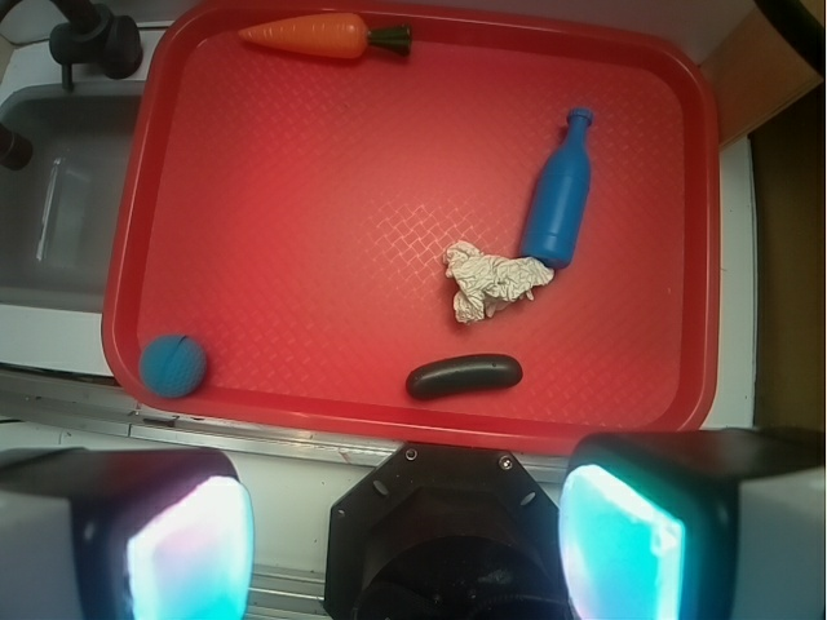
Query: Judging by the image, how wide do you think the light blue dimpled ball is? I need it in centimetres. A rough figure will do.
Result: 4 cm.
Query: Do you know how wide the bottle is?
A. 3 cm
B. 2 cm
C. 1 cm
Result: A
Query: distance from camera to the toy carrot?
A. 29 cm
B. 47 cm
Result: A
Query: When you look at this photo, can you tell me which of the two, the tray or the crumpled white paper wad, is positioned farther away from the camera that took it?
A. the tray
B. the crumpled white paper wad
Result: A
